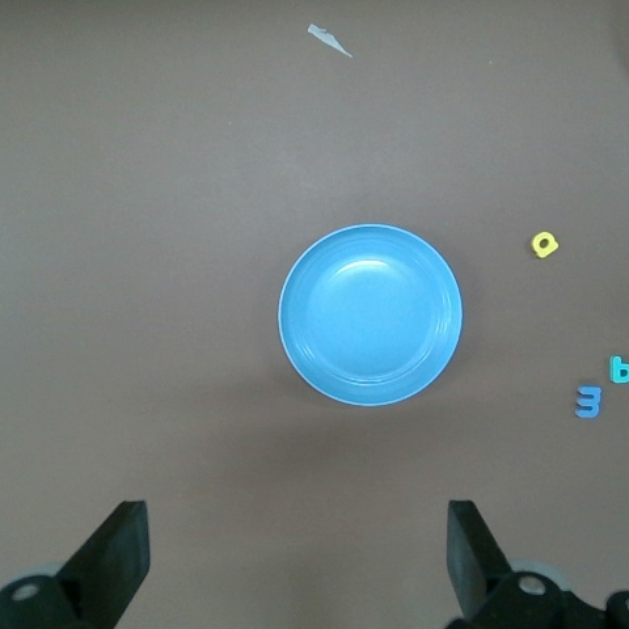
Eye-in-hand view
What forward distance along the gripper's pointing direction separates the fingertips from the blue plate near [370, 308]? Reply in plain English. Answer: The along-axis distance from the fingertips to the blue plate near [370, 308] works out to 40.6 cm.
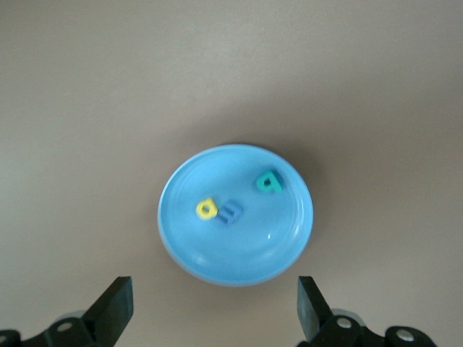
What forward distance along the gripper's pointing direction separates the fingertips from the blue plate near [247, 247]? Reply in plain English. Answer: The along-axis distance from the fingertips to the blue plate near [247, 247] works out to 22.3 cm.
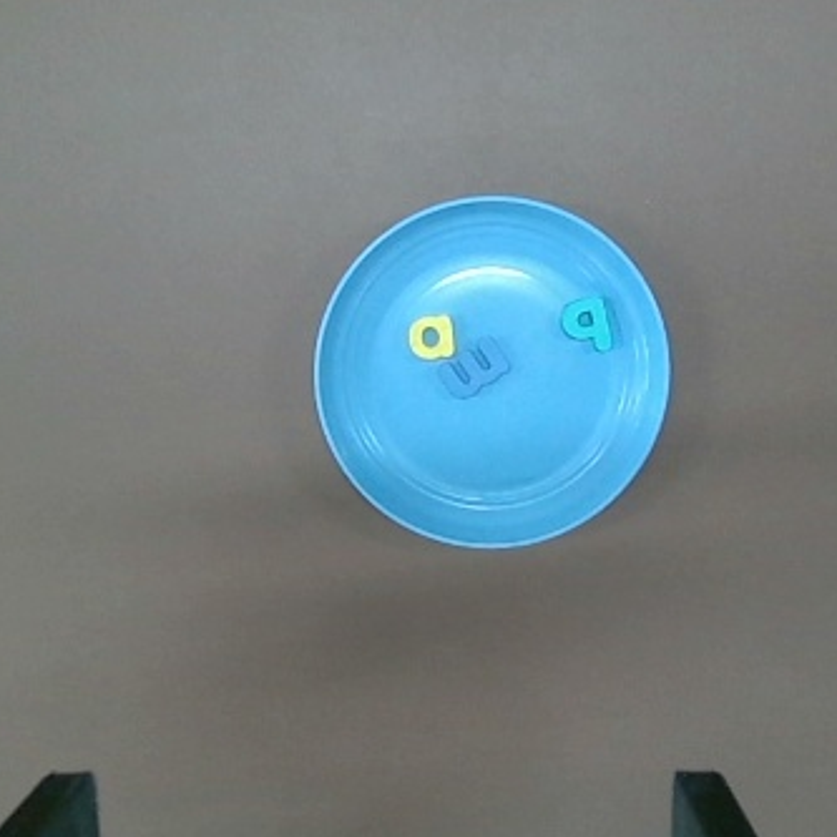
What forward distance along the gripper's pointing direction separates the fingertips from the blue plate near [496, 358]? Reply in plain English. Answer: The along-axis distance from the fingertips to the blue plate near [496, 358] works out to 40.2 cm.
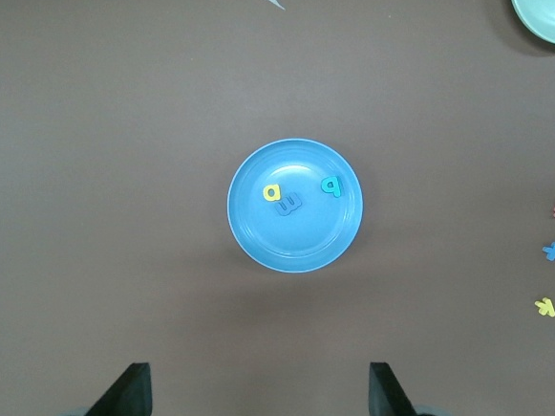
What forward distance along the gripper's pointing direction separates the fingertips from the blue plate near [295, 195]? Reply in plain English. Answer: The along-axis distance from the fingertips to the blue plate near [295, 195] works out to 40.1 cm.
